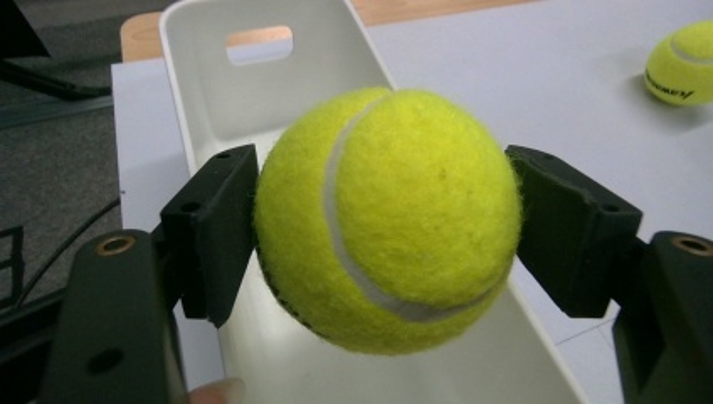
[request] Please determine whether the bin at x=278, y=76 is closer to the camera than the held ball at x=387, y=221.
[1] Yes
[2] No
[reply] 2
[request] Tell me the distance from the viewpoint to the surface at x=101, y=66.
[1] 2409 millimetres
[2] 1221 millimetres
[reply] 2
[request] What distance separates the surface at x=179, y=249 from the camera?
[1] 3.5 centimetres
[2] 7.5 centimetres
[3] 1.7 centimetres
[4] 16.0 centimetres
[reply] 2
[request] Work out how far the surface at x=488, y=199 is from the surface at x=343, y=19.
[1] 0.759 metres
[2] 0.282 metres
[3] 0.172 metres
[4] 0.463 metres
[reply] 3
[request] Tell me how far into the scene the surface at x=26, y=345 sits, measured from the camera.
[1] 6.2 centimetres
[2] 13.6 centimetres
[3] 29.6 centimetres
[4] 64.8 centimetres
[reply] 1
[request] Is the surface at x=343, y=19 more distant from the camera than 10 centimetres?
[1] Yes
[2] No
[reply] 1
